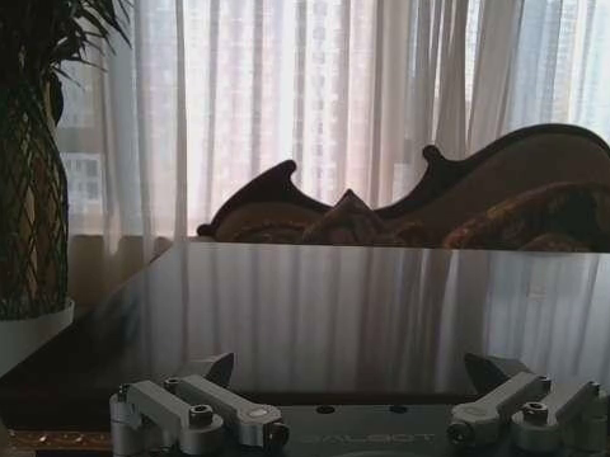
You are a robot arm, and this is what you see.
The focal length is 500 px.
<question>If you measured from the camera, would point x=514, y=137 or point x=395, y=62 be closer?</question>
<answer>point x=514, y=137</answer>
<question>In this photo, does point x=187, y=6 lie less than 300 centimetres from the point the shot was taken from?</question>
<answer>yes</answer>
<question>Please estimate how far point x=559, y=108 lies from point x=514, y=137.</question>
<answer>82 centimetres</answer>
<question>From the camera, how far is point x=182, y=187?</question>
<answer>249 centimetres</answer>
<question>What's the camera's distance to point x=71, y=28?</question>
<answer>179 centimetres</answer>
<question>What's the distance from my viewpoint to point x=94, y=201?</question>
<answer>252 centimetres</answer>
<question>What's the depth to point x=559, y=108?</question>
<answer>252 centimetres</answer>
